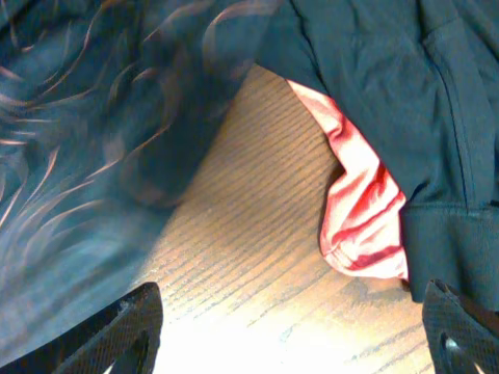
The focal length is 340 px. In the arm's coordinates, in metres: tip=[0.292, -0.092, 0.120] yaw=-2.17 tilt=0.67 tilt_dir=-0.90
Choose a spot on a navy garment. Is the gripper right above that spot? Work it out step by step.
Navy garment: at (486, 113)
Spot straight below the gripper: (245, 278)
Offset right in the picture ≈ 0.153 m
Offset up in the picture ≈ 0.108 m
Picture right, in the arm's axes = (cos(yaw), sin(yaw)) = (cos(-2.17), sin(-2.17)) = (-0.564, -0.826)
Picture up, in the arm's axes = (-sin(yaw), cos(yaw)) = (0.826, -0.564)
Move = offset right × picture right + offset up × picture up = 0.153 × (-0.564, -0.826) + 0.108 × (0.826, -0.564) = (0.003, -0.187) m
Target = tip + move = (0.292, -0.092) + (0.003, -0.187) = (0.295, -0.279) m
Distance to move = √(0.003² + (-0.187)²) = 0.187 m
Lined up (within 0.02 m)? 0.187 ≥ 0.02, so no
